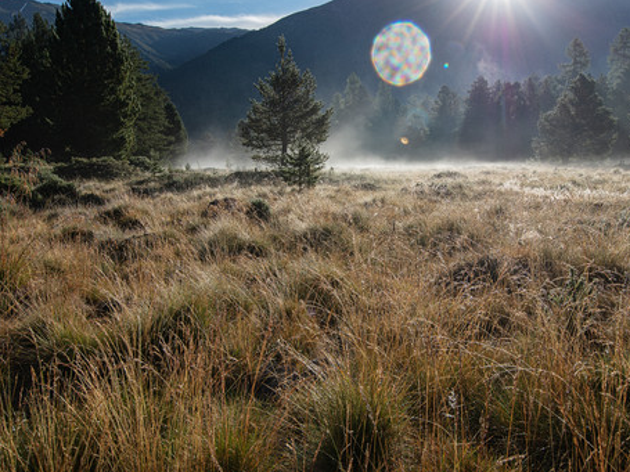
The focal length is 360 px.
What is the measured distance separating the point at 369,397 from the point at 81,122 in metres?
26.9

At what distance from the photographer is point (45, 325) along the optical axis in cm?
261

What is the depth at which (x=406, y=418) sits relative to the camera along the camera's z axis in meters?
1.60

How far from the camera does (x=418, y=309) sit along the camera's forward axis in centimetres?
240

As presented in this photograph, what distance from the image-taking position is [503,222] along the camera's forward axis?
582 centimetres

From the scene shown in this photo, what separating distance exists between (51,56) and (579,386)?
2926cm

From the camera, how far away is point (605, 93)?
47.2 metres

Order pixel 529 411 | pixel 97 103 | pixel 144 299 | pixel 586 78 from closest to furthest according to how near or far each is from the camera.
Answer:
pixel 529 411
pixel 144 299
pixel 97 103
pixel 586 78

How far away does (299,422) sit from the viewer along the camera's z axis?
1669 millimetres

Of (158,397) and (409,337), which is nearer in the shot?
(158,397)

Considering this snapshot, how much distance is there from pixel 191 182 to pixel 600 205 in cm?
1576

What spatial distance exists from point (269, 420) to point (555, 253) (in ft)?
12.2

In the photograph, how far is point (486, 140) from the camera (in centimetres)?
5331

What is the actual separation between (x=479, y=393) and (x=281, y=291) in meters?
1.87

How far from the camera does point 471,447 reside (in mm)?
1494

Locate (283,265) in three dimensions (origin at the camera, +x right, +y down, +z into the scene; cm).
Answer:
(-33, 32, 398)

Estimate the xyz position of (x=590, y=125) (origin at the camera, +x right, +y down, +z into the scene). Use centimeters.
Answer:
(2918, -1168, 3610)

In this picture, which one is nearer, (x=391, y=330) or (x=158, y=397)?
(x=158, y=397)

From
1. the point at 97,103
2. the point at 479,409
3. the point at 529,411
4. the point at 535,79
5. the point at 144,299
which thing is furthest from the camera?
the point at 535,79

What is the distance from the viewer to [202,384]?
1.79 metres

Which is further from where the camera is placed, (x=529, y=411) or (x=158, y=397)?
(x=158, y=397)

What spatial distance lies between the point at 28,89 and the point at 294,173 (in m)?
27.4

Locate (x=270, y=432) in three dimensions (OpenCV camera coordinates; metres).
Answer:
(-0.19, 0.87, 1.59)
